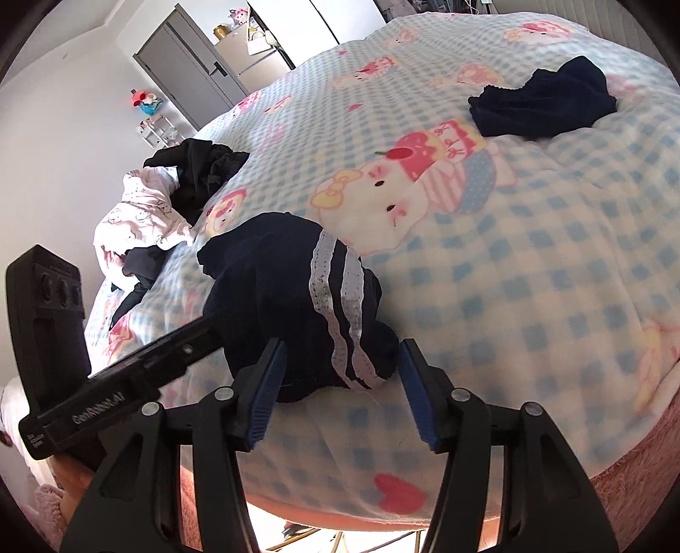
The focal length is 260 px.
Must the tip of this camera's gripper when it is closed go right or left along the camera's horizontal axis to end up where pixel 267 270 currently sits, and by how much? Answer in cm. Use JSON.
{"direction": "left", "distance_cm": 4.2}

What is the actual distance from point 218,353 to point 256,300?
0.399ft

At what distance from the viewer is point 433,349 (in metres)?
0.138

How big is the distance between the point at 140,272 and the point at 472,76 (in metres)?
0.744

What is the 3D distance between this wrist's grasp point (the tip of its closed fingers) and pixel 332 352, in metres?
0.016

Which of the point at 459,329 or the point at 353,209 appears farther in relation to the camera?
the point at 353,209

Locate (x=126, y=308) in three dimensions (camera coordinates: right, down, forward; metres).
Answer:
(-0.443, 0.065, 0.410)

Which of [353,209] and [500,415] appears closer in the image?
[500,415]

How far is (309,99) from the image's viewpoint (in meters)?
0.630

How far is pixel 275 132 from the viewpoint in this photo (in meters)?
0.597

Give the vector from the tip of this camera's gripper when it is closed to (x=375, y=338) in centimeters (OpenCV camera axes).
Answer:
(1.9, -0.4, 0.7)

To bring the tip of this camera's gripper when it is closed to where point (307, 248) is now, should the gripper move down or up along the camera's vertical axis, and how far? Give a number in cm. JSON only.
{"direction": "up", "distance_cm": 5.4}

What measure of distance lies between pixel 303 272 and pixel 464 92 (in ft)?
1.343

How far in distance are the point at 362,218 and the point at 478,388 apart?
6.96 inches

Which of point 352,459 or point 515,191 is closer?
point 352,459

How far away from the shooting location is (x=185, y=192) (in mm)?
521

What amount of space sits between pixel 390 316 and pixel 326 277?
50 mm

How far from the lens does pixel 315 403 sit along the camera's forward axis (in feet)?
0.531

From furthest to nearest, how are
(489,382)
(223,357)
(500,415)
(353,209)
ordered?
(353,209), (223,357), (489,382), (500,415)

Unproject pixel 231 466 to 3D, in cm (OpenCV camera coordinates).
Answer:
(-2.6, 4.7, 4.8)

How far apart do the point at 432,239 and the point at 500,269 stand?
5.7 centimetres

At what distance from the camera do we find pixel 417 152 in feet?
0.883

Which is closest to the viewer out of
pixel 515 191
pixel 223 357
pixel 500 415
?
pixel 500 415

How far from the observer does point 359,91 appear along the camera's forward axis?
49.6 cm

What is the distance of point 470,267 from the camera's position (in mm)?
148

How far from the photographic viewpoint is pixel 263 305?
0.471 ft

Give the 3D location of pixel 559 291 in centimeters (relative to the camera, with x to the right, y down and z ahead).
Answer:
(12.1, 0.8, 10.4)
